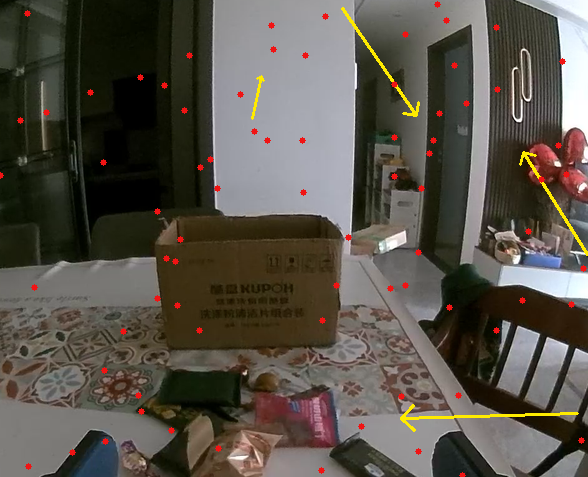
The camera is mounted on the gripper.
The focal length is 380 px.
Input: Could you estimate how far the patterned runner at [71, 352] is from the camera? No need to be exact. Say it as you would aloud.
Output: four hundred seventy millimetres
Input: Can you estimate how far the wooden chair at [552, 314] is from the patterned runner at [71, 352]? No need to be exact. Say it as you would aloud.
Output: seven hundred forty-seven millimetres
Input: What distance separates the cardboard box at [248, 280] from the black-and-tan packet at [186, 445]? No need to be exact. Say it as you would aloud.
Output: two hundred nineteen millimetres
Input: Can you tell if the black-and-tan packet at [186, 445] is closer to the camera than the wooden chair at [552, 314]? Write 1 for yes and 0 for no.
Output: 1
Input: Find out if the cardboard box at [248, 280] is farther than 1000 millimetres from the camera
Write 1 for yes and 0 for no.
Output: 0
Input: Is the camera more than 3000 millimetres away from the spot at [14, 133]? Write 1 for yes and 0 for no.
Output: 0
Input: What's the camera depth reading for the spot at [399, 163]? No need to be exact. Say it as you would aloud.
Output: four thousand one hundred twenty-eight millimetres
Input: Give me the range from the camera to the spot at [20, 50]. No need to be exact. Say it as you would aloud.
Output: one thousand four hundred ninety-nine millimetres
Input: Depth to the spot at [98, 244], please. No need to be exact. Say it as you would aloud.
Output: nine hundred twenty-nine millimetres
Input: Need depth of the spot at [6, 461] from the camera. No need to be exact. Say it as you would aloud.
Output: two hundred fifty-three millimetres
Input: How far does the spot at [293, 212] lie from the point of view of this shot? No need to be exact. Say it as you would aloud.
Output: one thousand six hundred ninety-two millimetres
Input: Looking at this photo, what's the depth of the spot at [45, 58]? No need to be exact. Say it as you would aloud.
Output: one thousand five hundred thirty-four millimetres
